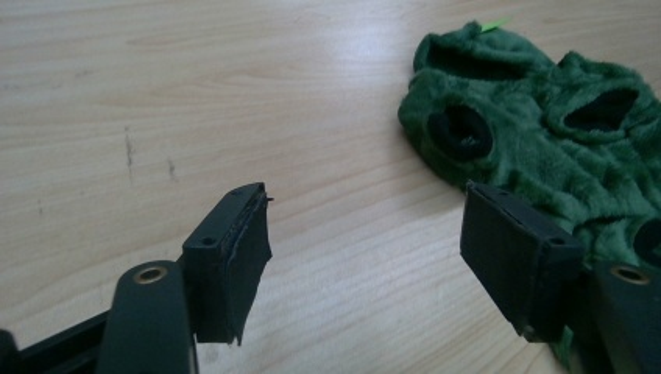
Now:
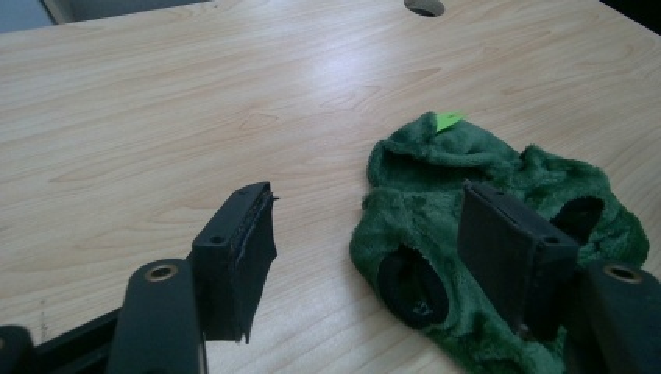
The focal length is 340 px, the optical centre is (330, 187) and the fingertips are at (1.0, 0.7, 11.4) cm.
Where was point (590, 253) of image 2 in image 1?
[619, 138]
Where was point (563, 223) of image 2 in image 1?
[596, 112]
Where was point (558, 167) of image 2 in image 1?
[596, 69]
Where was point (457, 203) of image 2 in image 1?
[497, 91]
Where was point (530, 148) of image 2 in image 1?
[570, 54]
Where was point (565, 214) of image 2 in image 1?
[599, 104]
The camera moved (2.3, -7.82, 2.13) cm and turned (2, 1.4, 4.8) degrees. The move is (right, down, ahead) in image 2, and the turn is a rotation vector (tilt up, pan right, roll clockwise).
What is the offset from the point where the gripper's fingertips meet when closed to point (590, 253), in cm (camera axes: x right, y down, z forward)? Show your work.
Same point in image 1: (619, 138)
Lens distortion: small
With the camera's turn undone = (619, 138) rotated by (-2, -1.4, -4.8) degrees = (599, 128)
Disparity in y = 128 - 253 = -125 px
Pixels from centre = 128 - 187 = -59 px
Depth = (focal length * move down - pixels from centre * move ahead) / disparity = (340 * (-7.82) - (-59) * 2.13) / (-125) = (-2658.8 - (-125.67)) / (-125) = -2533.13 / (-125) = 20.3 cm
Right of the camera ≈ 15.7 cm
Down from the camera ≈ 4.0 cm
Offset = (right, down, depth) - fingertips = (15.7, 4.0, 20.3) - (1.0, 0.7, 11.4) = (14.7, 3.3, 8.9) cm
Is that point where the fingertips would close? no
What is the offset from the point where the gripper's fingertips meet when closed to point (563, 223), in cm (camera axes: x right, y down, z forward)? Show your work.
Same point in image 1: (596, 112)
Lens distortion: small
With the camera's turn undone = (596, 112) rotated by (-2, -1.4, -4.8) degrees = (574, 105)
Disparity in y = 105 - 223 = -118 px
Pixels from centre = 105 - 187 = -82 px
Depth = (focal length * move down - pixels from centre * move ahead) / disparity = (340 * (-7.82) - (-82) * 2.13) / (-118) = (-2658.8 - (-174.66)) / (-118) = -2484.14 / (-118) = 21.1 cm
Right of the camera ≈ 14.7 cm
Down from the camera ≈ 2.3 cm
Offset = (right, down, depth) - fingertips = (14.7, 2.3, 21.1) - (1.0, 0.7, 11.4) = (13.7, 1.6, 9.7) cm
Is that point where the fingertips would close? no
